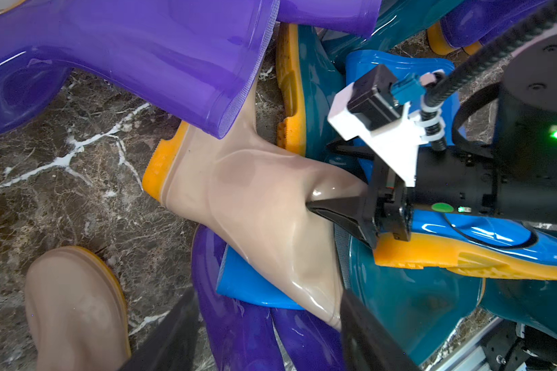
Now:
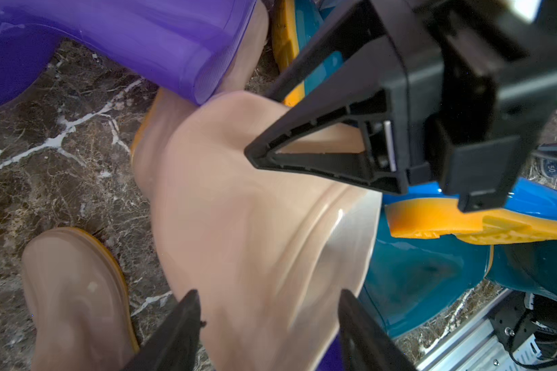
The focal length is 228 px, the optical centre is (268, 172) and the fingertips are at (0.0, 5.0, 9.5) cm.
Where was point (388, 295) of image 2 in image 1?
[394, 329]
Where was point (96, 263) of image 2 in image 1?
[98, 282]
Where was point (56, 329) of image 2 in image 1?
[57, 350]
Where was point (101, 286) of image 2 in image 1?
[102, 305]
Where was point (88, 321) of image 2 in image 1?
[88, 341]
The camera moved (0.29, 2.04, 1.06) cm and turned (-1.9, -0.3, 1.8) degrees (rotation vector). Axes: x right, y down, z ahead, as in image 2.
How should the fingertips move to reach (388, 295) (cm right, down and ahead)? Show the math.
In image 1: (394, 329)
Lens distortion: small, but non-square pixels can throw off triangulation
Estimated depth ≈ 24.5 cm
Right of the camera ≈ 13.0 cm
Down from the camera ≈ 12.4 cm
From the fingertips = (right, down, depth) - fingertips = (13.0, 12.4, 24.5) - (0.0, 5.0, 9.5) = (13.0, 7.4, 15.0) cm
Would the fingertips close on that exact spot? no
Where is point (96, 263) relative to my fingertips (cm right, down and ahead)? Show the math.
In image 1: (98, 282)
Lens distortion: small, but non-square pixels can throw off triangulation
Estimated depth ≈ 24.6 cm
Right of the camera ≈ -18.5 cm
Down from the camera ≈ 9.2 cm
From the fingertips = (right, down, depth) - fingertips = (-18.5, 9.2, 24.6) - (0.0, 5.0, 9.5) = (-18.5, 4.2, 15.1) cm
Would the fingertips close on that exact spot? no
